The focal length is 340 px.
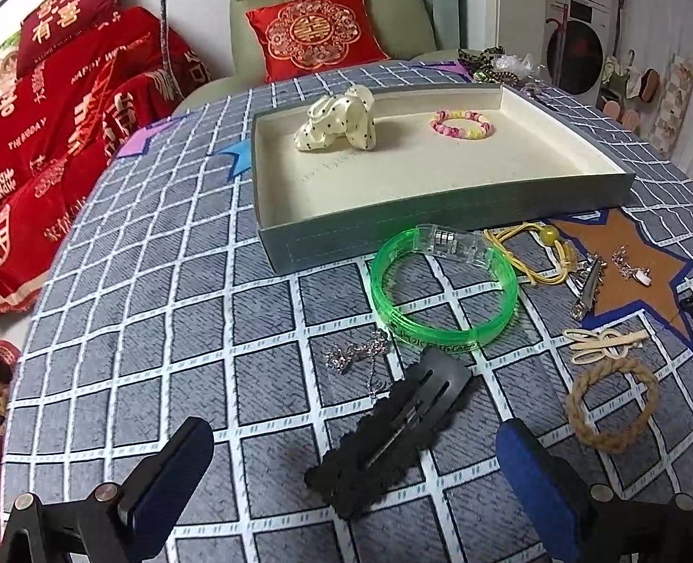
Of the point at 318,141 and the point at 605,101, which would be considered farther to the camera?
the point at 605,101

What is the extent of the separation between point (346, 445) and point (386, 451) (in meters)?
0.016

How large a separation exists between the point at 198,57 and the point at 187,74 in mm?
257

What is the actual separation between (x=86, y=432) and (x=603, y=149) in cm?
43.6

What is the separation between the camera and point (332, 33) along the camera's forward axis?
0.908 m

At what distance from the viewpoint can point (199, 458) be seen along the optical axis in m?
0.090

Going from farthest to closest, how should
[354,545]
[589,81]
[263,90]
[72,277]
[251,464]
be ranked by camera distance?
[589,81]
[263,90]
[72,277]
[251,464]
[354,545]

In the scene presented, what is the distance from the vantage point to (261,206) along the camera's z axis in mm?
202

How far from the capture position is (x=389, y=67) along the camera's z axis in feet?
1.713

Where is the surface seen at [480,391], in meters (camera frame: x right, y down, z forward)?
(0.059, 0.047, 0.135)

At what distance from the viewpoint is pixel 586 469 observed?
0.333 ft

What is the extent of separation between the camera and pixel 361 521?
0.344ft

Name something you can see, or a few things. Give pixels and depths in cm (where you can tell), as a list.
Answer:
- braided rope ring (613,405)
- thin silver chain (355,353)
- green bangle (446,290)
- cream dotted bow (339,119): 25.7 cm
- black fuzzy hair clip (394,430): 12.5 cm
- red cushion (314,33): 90.4 cm

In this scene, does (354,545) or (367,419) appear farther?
(367,419)

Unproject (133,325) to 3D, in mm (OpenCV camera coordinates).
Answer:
(-135, 24, 184)

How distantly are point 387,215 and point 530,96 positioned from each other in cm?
41.3

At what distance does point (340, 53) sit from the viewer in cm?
92.9

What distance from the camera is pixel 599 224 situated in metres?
0.202
